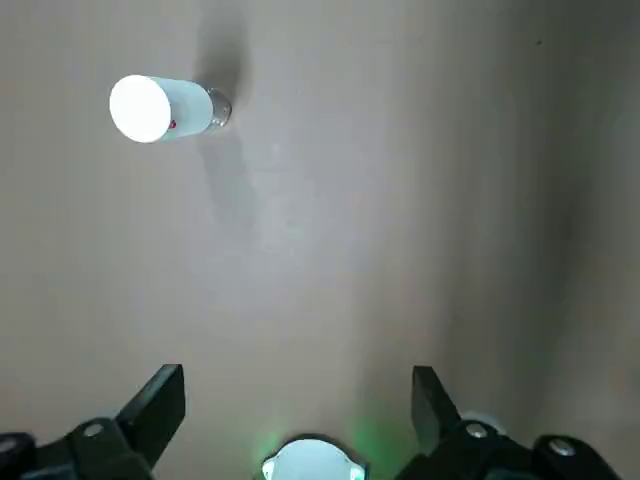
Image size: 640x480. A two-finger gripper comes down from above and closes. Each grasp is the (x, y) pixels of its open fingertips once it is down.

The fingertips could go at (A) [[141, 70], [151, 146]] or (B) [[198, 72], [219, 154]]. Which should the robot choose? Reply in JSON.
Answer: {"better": "A", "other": "misses"}

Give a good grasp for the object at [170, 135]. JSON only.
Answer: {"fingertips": [[150, 67], [162, 149]]}

